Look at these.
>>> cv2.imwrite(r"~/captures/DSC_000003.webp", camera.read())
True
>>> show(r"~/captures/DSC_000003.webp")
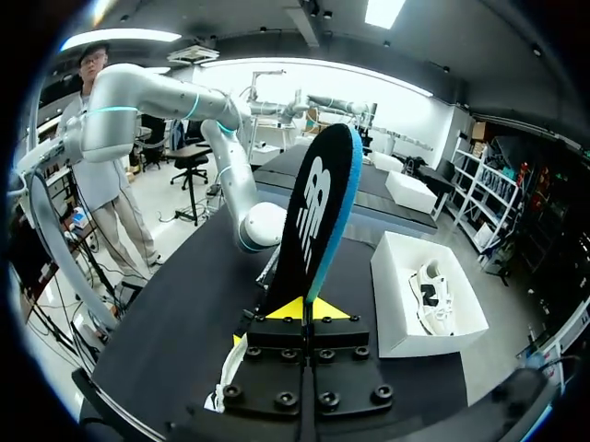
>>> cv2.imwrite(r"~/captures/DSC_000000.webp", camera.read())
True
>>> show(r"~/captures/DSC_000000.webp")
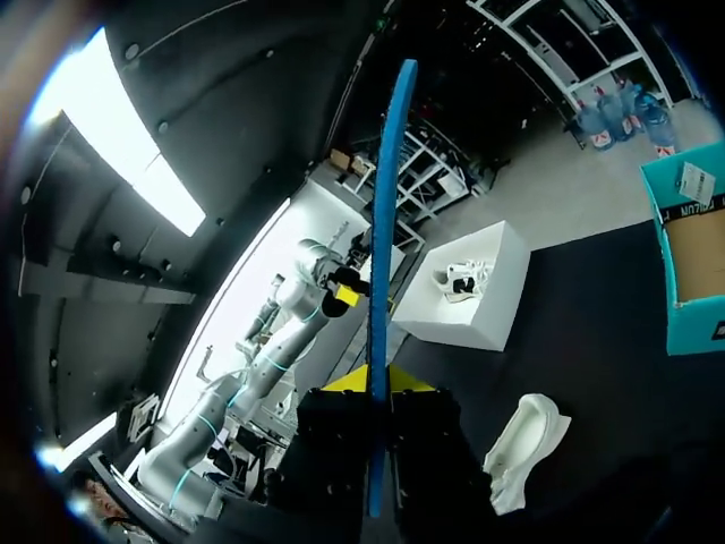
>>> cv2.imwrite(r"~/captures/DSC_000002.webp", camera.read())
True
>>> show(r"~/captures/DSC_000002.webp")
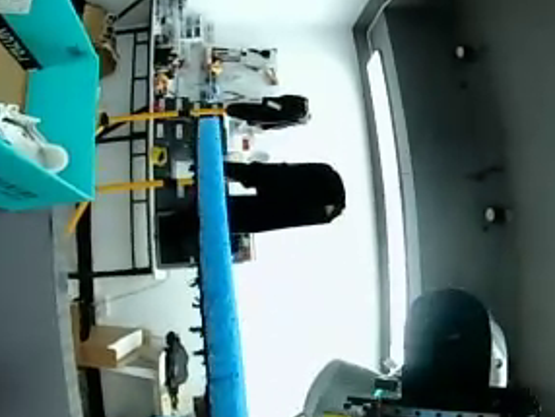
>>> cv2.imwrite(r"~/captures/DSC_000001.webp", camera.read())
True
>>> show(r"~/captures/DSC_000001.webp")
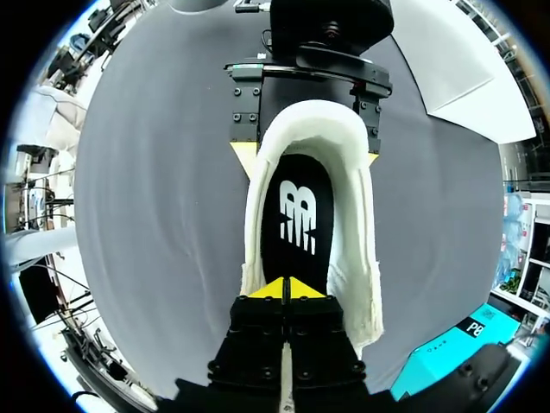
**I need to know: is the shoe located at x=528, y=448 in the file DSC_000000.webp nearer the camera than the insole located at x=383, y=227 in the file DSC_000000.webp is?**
no

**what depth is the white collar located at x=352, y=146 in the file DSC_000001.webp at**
8 centimeters

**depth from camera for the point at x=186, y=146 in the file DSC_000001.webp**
18 centimeters

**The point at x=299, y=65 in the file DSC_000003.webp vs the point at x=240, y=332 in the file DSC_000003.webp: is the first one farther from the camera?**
yes

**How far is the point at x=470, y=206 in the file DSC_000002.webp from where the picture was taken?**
329 centimeters

